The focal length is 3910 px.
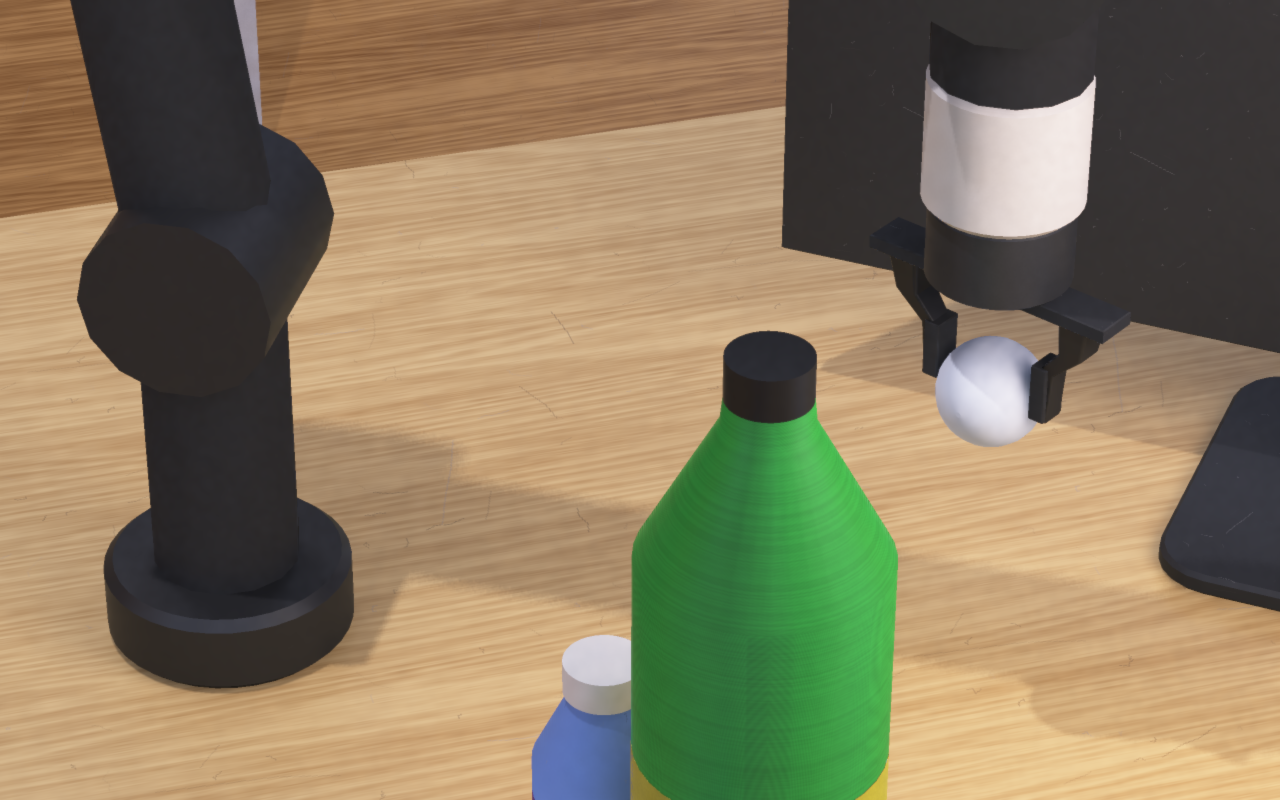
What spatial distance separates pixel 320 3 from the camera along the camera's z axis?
149.10 inches

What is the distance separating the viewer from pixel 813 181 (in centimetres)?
173.2

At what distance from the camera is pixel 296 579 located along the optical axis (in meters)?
1.614

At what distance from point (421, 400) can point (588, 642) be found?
0.407 m

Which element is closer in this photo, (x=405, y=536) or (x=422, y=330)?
(x=405, y=536)

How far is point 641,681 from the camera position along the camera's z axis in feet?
4.256

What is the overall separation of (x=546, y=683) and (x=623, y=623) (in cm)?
5.2

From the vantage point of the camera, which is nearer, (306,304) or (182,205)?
(182,205)

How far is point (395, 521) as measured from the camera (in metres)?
1.710

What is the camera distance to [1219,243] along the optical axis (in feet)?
5.472

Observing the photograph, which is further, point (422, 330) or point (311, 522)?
point (422, 330)

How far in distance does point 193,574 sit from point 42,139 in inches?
79.42

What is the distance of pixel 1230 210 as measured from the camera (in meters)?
1.658

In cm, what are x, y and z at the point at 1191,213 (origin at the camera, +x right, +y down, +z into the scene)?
(23.5, -7.9, 166.6)

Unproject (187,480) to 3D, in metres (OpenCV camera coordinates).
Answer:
(-0.182, 0.032, 1.576)

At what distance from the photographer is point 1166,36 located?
1.626m

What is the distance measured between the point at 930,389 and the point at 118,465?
372 millimetres
